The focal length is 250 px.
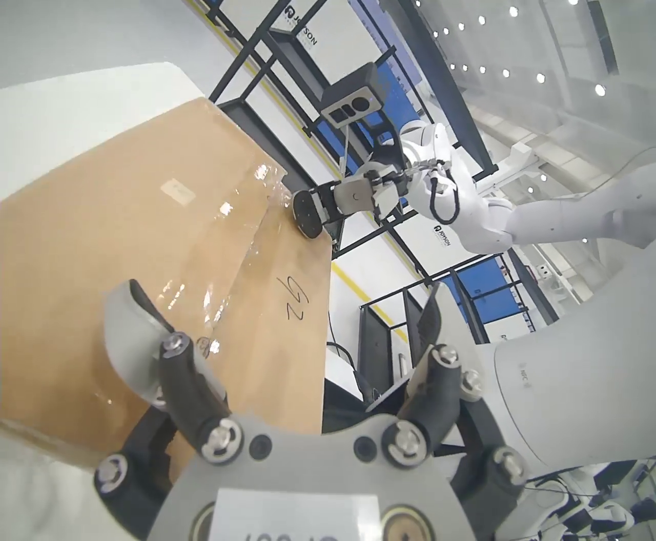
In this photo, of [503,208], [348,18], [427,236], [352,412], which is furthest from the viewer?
[427,236]

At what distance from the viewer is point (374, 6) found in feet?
6.356

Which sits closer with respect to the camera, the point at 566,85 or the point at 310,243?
the point at 310,243

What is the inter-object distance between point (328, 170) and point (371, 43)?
1.186 metres

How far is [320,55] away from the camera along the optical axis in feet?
7.235

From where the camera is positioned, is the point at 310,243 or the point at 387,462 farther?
the point at 310,243

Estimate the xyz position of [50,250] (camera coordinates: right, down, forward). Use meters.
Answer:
(-0.123, -0.011, 0.107)

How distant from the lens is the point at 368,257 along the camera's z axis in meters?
2.492

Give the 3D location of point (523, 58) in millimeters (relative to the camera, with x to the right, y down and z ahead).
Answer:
(3651, -3774, 3834)

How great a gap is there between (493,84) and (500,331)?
468.8 centimetres

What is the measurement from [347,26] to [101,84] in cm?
259.1

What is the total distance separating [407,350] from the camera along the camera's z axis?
2.174 m

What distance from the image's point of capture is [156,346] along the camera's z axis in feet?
0.247

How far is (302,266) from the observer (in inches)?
10.73

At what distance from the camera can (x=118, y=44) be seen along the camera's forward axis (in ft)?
4.003

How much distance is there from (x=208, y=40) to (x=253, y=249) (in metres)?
2.761

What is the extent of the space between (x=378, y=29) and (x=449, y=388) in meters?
2.951

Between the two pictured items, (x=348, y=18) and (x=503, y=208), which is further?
(x=348, y=18)

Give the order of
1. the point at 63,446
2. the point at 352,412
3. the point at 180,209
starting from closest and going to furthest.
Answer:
the point at 63,446
the point at 180,209
the point at 352,412

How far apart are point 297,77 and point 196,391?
2.967 ft

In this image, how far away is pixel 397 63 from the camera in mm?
2170

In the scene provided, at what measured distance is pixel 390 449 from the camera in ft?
0.179

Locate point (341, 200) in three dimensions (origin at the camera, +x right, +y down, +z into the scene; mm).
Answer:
(34, -92, 303)
